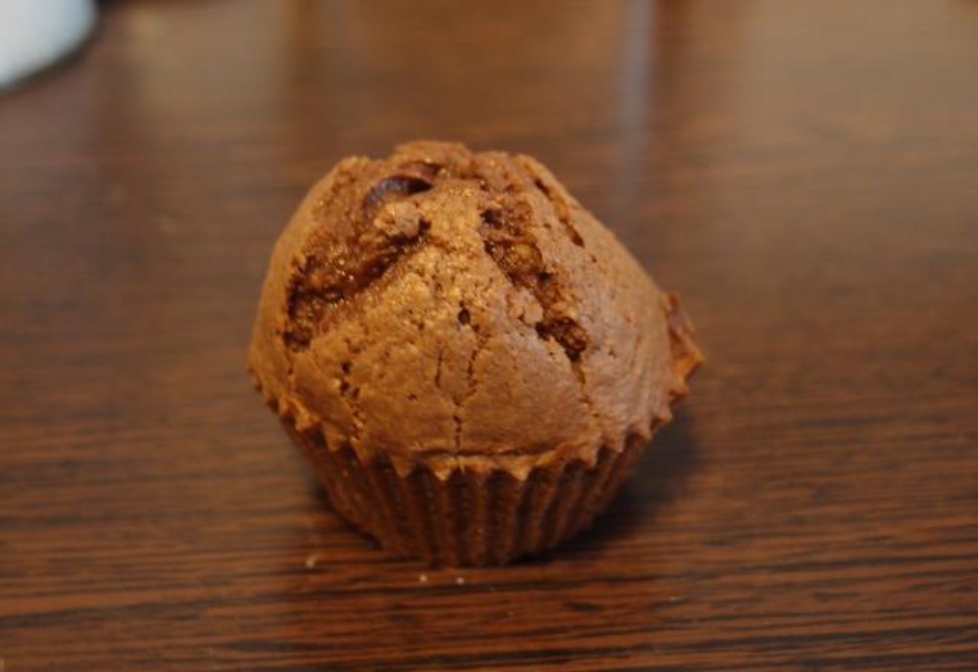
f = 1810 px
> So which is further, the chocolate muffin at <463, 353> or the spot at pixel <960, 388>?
The spot at pixel <960, 388>
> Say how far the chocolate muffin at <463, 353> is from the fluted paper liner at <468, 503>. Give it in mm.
28 millimeters
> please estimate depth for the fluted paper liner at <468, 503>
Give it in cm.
28.8 centimeters
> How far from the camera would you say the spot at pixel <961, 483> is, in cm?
32.0 centimeters
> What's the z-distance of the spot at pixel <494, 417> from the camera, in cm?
27.5 centimeters
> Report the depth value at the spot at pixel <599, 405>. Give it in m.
0.281 meters
